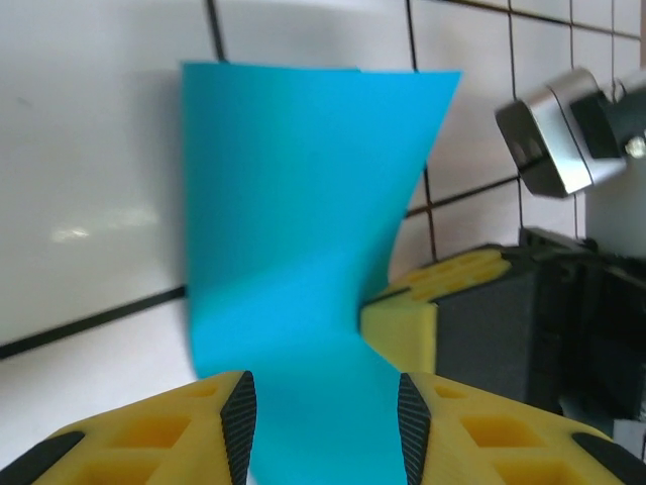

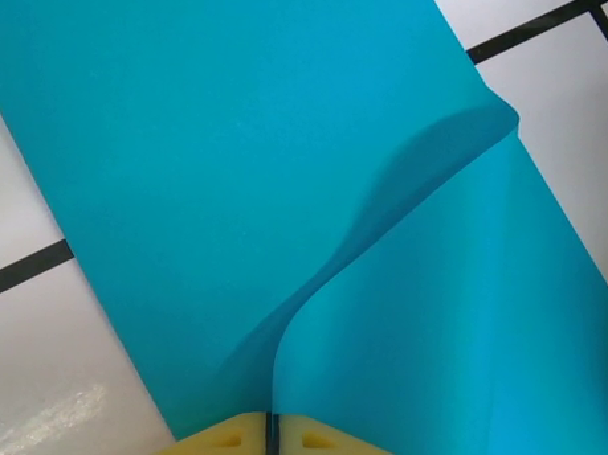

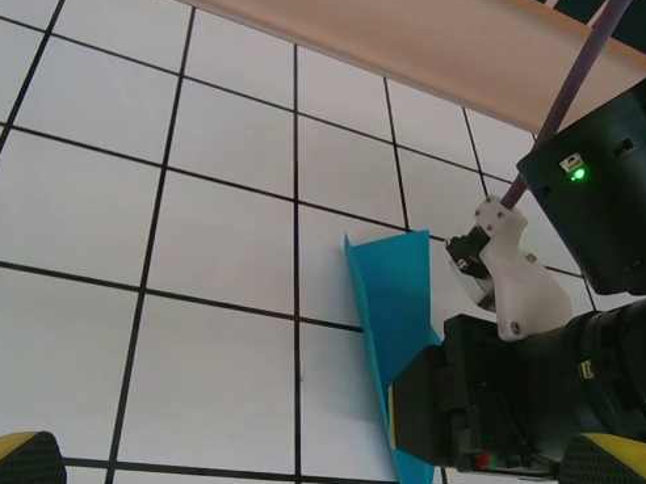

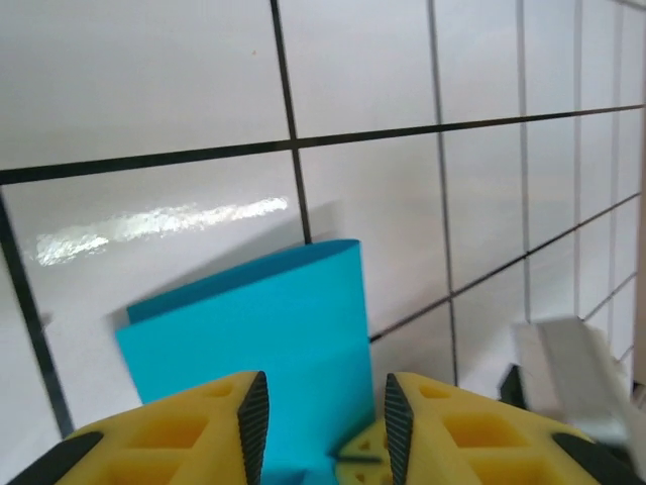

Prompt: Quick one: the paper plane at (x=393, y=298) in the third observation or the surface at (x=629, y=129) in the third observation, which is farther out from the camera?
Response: I think the paper plane at (x=393, y=298) in the third observation.

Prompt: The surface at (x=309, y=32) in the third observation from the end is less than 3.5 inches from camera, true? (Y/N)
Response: N

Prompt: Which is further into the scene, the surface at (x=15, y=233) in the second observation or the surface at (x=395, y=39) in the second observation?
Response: The farther one is the surface at (x=395, y=39) in the second observation.

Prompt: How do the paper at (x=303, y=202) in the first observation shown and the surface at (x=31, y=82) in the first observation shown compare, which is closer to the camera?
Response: The surface at (x=31, y=82) in the first observation shown is closer.

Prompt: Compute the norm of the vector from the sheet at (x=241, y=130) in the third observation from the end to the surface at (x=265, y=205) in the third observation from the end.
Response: Around 0.6 inches, point to point.

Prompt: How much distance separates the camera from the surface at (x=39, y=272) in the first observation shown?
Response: I'd estimate 3.9 inches.

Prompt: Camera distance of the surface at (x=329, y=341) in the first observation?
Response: It's 6.4 inches away.

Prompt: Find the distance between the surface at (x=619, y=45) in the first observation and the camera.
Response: 14.7 inches from the camera.

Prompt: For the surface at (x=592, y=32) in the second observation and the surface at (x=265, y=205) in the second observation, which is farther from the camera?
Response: The farther one is the surface at (x=592, y=32) in the second observation.

